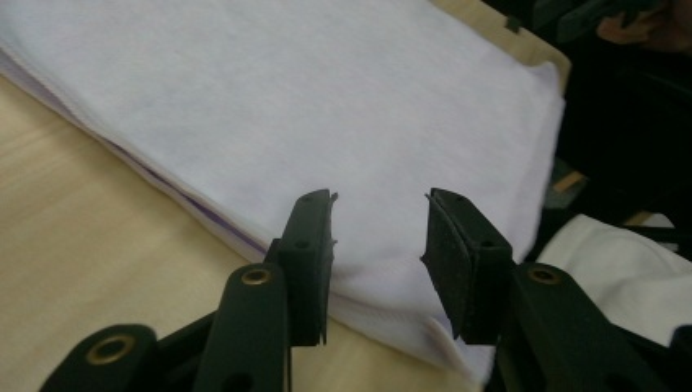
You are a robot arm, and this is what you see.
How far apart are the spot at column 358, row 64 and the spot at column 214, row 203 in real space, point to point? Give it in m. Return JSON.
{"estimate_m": 0.165}

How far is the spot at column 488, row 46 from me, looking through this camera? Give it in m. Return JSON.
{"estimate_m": 0.354}

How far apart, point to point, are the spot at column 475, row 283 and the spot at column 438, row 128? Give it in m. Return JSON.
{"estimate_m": 0.198}

